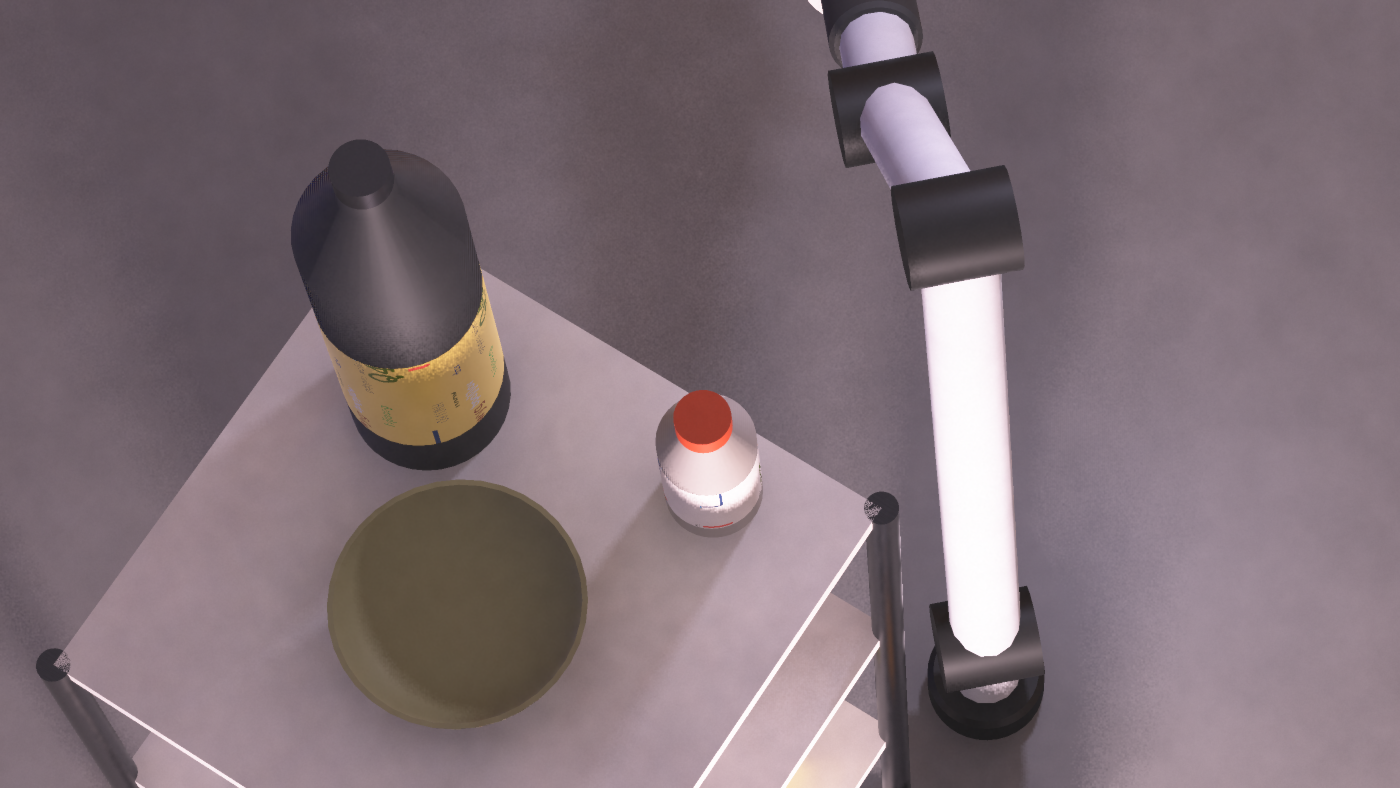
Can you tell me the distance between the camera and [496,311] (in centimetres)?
250.5

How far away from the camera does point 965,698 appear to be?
3050mm

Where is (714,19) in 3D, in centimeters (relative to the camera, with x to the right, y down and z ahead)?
(1.0, -26.7, 327.3)

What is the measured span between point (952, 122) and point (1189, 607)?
0.393 metres

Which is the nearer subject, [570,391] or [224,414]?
[570,391]

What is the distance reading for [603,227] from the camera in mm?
3221

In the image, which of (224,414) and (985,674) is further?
(224,414)

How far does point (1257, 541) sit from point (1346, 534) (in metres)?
0.060

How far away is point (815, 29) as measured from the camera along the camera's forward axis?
326.6 centimetres

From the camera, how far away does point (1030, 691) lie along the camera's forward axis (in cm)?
305.0

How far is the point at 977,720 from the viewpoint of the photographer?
3.045 m

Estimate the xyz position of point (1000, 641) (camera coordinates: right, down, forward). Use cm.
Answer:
(19.3, 15.9, 295.0)

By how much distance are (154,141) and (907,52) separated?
70.2cm

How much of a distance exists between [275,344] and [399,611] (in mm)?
787

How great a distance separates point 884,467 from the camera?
10.326ft

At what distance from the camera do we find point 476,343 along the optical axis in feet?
7.743

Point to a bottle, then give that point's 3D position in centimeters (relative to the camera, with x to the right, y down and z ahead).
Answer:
[709, 464], at (0.5, 3.6, 236.8)
